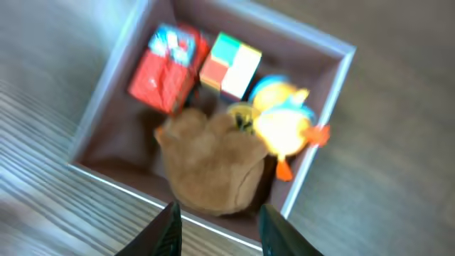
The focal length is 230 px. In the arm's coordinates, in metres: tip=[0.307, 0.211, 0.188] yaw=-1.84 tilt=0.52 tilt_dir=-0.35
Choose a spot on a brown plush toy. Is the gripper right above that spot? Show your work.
Brown plush toy: at (214, 155)
Going straight down, the gripper lands at: (219, 178)
Gap right in the image ≈ -0.005 m
Gap up in the image ≈ 0.019 m
Image right, in the arm's axes = (cos(yaw), sin(yaw)) = (cos(-1.84), sin(-1.84)) = (-0.266, -0.964)
Image up, in the arm's axes = (-sin(yaw), cos(yaw)) = (0.964, -0.266)
Move = gap right × image right + gap up × image up = -0.005 × (-0.266, -0.964) + 0.019 × (0.964, -0.266) = (0.020, 0.000) m
Goal = tip + move = (0.307, 0.211) + (0.020, 0.000) = (0.327, 0.211) m
Distance to move = √(0.020² + 0.000²) = 0.02000 m
Lined up (within 0.02 m)? 0.02000 ≥ 0.02, so no
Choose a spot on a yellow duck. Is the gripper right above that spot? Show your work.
Yellow duck: at (283, 124)
Going straight down, the gripper lands at: (219, 178)
Gap right in the image ≈ 0.057 m
Gap up in the image ≈ 0.048 m
Image right, in the arm's axes = (cos(yaw), sin(yaw)) = (cos(-1.84), sin(-1.84)) = (-0.266, -0.964)
Image up, in the arm's axes = (-sin(yaw), cos(yaw)) = (0.964, -0.266)
Move = gap right × image right + gap up × image up = 0.057 × (-0.266, -0.964) + 0.048 × (0.964, -0.266) = (0.031, -0.068) m
Goal = tip + move = (0.307, 0.211) + (0.031, -0.068) = (0.338, 0.143) m
Distance to move = √(0.031² + (-0.068)²) = 0.075 m
Lined up (within 0.02 m)? 0.075 ≥ 0.02, so no
